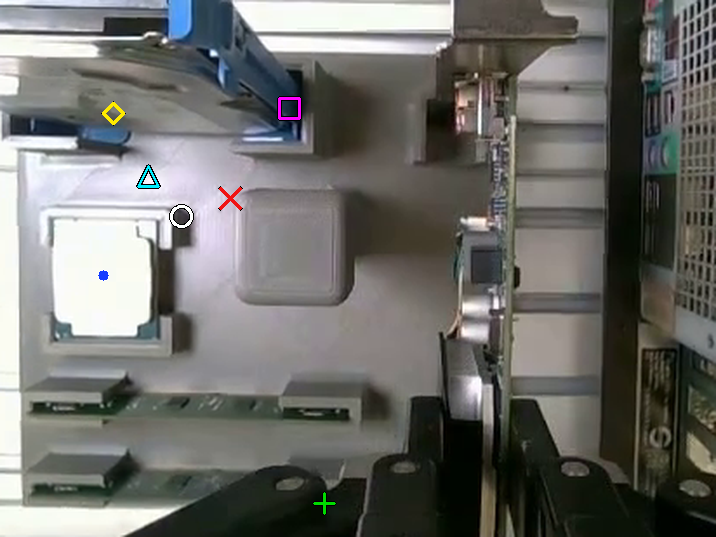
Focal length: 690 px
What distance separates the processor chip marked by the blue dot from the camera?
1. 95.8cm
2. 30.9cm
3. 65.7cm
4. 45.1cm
2
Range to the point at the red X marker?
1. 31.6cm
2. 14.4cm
1
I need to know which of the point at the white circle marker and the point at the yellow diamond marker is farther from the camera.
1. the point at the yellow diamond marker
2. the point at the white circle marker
2
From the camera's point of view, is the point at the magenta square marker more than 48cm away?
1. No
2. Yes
1
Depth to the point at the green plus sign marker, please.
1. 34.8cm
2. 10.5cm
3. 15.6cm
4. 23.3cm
2
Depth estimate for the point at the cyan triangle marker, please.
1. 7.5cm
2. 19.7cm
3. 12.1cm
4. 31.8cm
4
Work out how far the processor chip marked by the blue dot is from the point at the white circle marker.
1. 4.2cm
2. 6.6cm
1
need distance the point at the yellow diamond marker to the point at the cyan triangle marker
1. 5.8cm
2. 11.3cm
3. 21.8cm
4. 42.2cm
1
